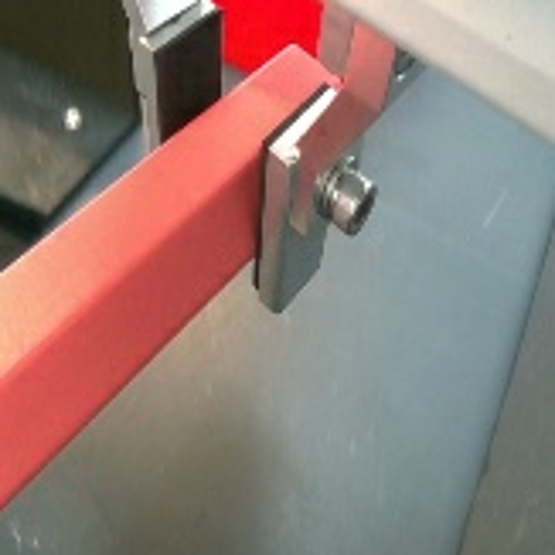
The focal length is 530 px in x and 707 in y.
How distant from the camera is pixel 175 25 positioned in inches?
5.44

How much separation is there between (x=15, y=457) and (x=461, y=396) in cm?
17.7

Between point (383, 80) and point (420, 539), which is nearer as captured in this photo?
point (383, 80)

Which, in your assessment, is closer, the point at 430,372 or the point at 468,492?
the point at 468,492

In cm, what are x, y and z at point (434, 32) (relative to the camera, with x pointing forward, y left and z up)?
(7.1, -1.9, 2.3)

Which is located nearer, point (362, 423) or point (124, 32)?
point (362, 423)

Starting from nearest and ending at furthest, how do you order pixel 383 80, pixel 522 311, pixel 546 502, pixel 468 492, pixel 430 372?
pixel 383 80 → pixel 546 502 → pixel 468 492 → pixel 430 372 → pixel 522 311

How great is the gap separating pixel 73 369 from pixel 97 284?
0.014 metres

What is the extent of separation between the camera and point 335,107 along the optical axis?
0.413 feet

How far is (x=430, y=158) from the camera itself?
30.4 centimetres

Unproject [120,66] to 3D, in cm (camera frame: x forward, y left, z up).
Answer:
(27.5, 8.2, 8.3)

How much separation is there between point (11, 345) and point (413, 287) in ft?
0.629

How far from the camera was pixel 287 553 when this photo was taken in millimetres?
181

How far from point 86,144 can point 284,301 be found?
172 millimetres

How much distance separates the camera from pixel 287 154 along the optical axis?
0.124 metres

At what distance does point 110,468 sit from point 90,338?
95 millimetres

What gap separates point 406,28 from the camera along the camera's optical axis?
0.241 ft

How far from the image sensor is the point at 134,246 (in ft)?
0.375

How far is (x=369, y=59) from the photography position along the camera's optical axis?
0.117 m

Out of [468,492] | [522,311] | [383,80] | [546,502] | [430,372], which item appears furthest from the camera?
[522,311]

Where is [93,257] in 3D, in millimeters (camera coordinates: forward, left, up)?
(112, 40, 3)

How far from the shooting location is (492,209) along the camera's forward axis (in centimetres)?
28.7

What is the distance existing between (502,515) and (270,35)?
221 millimetres
